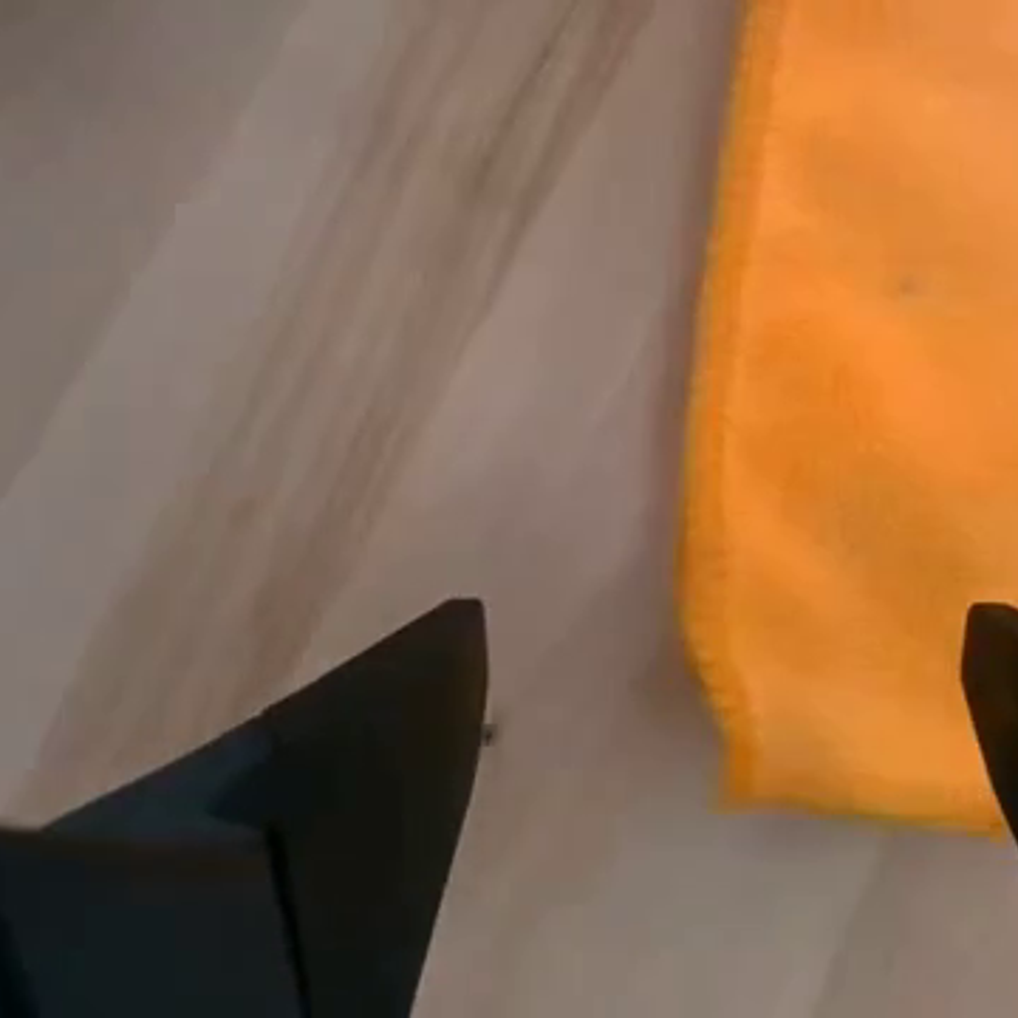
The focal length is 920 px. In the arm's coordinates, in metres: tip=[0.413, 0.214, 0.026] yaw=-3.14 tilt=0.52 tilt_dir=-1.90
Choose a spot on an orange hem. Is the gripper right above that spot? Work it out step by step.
Orange hem: at (711, 566)
Where the gripper would land: (658, 660)
Error right in the picture ~ 0.007 m
Error up in the picture ~ 0.014 m
Picture right, in the arm's axes = (cos(yaw), sin(yaw)) = (cos(-3.14), sin(-3.14)) = (-1.000, -0.002)
Picture up, in the arm's axes = (-sin(yaw), cos(yaw)) = (0.002, -1.000)
Move = error right * picture right + error up * picture up = 0.007 * (-1.000, -0.002) + 0.014 * (0.002, -1.000) = (-0.007, -0.014) m
Goal = tip + move = (0.413, 0.214) + (-0.007, -0.014) = (0.406, 0.200) m
Distance to move = sqrt((-0.007)**2 + (-0.014)**2) = 0.016 m
Lined up (within 0.02 m)? 0.016 < 0.02, so yes
